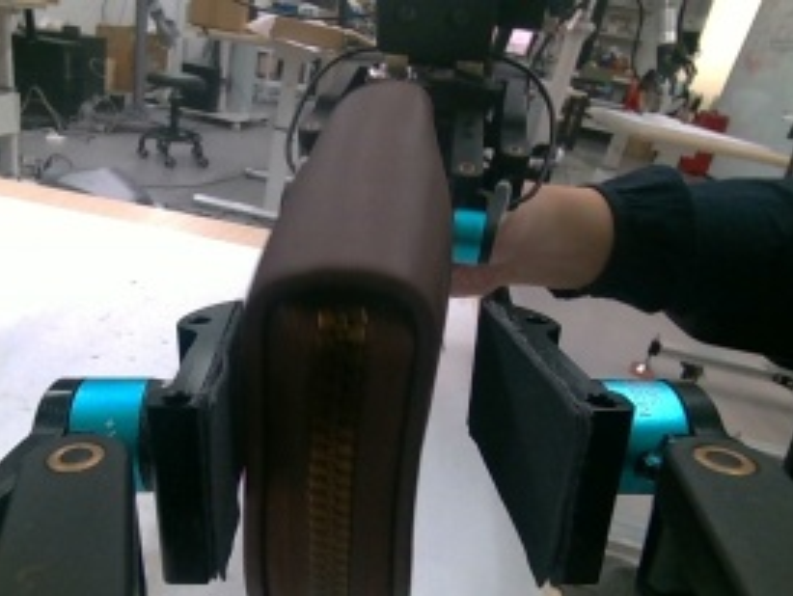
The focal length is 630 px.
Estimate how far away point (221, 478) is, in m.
0.088
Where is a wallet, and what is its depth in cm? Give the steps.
Position in the image: (345, 360)
Opposite edges: (240, 340), (436, 364)
Apparent size = √((436 − 240)² + (364 − 340)²) = 197 px
Real size ≈ 2.7 cm
Distance = focal length × real size / apparent size = 630 × 2.7 / 197 = 8.6 cm
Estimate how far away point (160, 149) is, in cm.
342.4
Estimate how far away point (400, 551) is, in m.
0.092
